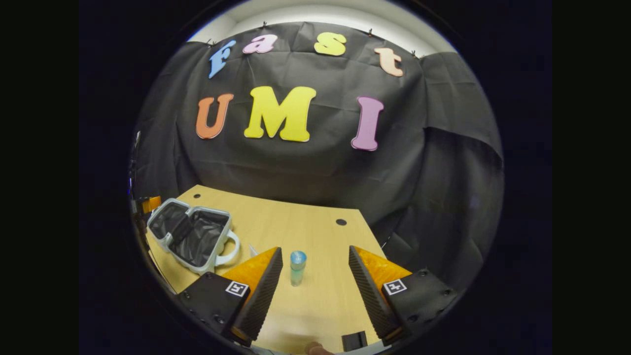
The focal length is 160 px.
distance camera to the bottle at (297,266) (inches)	11.4
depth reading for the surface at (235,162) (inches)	30.9
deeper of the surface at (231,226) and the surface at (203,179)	surface at (203,179)
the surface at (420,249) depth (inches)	30.9
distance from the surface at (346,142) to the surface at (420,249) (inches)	37.5
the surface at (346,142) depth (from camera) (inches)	29.1
